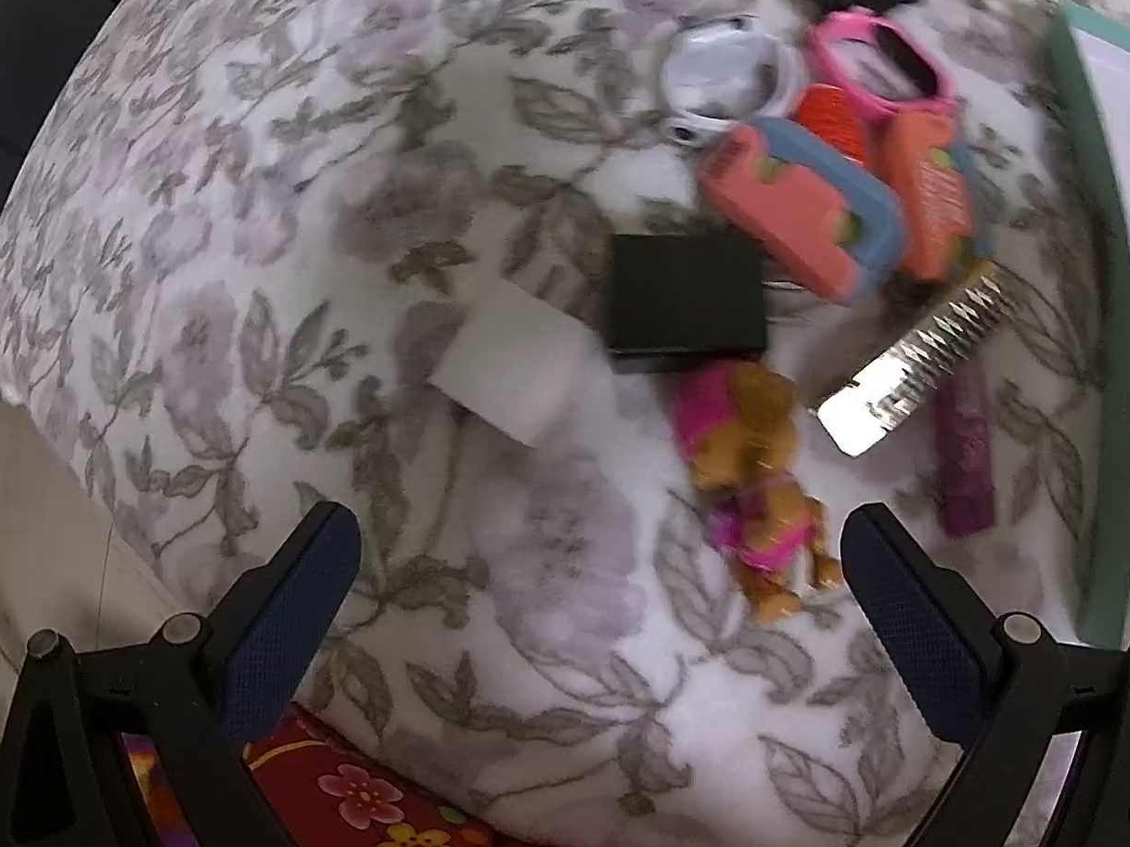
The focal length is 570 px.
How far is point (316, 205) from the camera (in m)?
0.232
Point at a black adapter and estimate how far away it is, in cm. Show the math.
Pixel: (686, 306)
Opposite edges: (601, 305), (764, 294)
Span in the image = sqrt((764 - 601)^2 + (305 - 294)^2) = 163 px
Physical span: about 4.9 cm
Depth = focal length * physical span / span in the image = 570 * 4.9 / 163 = 17.1 cm
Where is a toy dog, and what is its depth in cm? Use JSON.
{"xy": [753, 482], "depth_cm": 14.9}
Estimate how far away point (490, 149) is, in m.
0.223
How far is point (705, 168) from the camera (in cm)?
18.9
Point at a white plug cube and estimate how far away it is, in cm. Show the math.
Pixel: (507, 371)
Opposite edges: (485, 421), (559, 310)
Span in the image = sqrt((559 - 485)^2 + (421 - 310)^2) = 133 px
Physical span: about 4.1 cm
Depth = focal length * physical span / span in the image = 570 * 4.1 / 133 = 17.6 cm
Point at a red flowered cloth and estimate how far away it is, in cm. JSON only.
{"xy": [378, 812], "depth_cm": 13.5}
